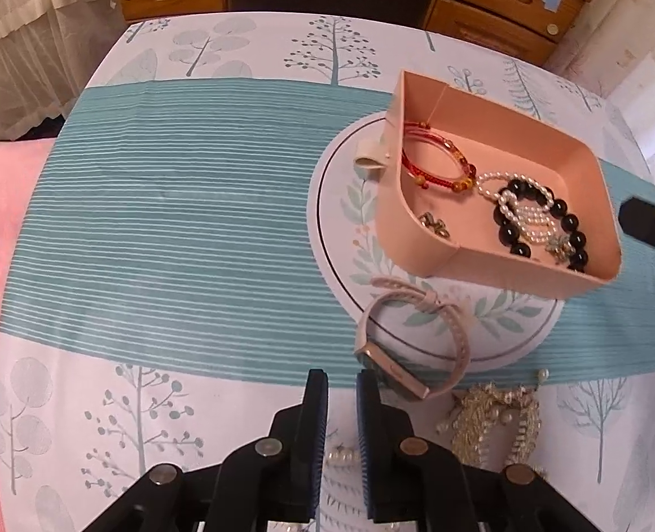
Please give distance of the white clip at (372, 154) from the pink tray at (532, 268). Give it in m.
around 0.129 metres
Judging from the image, how far is the tree-print cloth at (183, 241) from the pink watch at (409, 348) (m)?
around 0.166 metres
What's the distance to the white clip at (372, 154) from the camera position (m)?
around 0.223 metres
Give the depth of the pink watch at (409, 348) relative to the camera. Give it in m.
around 0.212 metres
